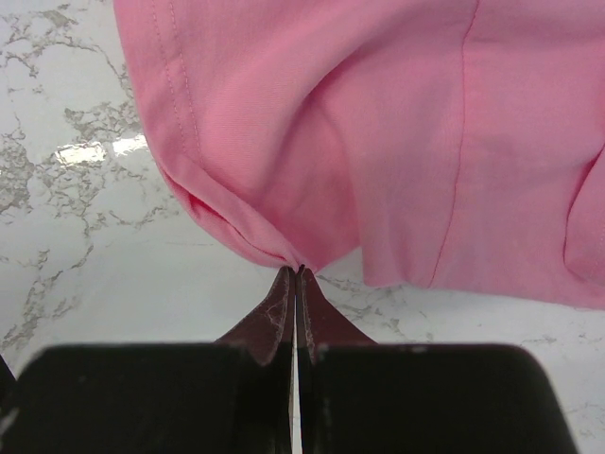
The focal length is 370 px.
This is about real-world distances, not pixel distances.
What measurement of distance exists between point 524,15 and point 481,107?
35mm

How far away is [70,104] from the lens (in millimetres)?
150

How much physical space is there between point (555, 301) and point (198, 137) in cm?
20.9

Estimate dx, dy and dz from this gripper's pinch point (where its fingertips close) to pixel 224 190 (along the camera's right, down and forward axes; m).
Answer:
(-0.032, -0.037, 0.013)

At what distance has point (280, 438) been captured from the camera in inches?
2.69

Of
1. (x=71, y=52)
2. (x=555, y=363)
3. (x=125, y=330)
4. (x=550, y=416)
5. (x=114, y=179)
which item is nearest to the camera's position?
(x=550, y=416)

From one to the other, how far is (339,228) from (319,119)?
0.173 ft

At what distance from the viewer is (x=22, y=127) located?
15.3cm

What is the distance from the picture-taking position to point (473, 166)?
16.5cm

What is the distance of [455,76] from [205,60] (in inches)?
4.07

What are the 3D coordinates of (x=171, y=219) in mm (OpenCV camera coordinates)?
(-61, -4, 173)

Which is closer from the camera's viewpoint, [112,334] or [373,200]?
[373,200]

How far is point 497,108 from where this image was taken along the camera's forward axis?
158 mm

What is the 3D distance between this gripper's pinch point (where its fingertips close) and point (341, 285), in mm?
51

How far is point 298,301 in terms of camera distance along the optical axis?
0.111 metres

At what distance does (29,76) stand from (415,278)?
18.8cm

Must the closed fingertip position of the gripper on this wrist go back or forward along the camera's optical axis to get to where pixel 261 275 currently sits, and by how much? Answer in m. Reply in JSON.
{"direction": "forward", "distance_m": 0.039}

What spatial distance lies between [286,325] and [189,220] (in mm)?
101

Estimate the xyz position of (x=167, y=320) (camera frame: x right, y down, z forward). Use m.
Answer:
(-0.070, 0.049, 0.195)

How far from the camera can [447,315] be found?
0.679ft

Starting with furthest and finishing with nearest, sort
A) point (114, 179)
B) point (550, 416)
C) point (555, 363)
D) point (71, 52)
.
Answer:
point (555, 363) > point (114, 179) > point (71, 52) > point (550, 416)

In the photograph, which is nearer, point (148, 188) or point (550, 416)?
point (550, 416)

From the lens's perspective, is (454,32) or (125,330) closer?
(454,32)

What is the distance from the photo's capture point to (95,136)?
0.512 feet

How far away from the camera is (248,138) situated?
155 millimetres

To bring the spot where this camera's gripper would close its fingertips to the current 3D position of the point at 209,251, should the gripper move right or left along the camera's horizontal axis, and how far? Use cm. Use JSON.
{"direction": "left", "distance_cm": 4.3}

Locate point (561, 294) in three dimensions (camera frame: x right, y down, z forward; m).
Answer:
(0.145, 0.037, 0.204)
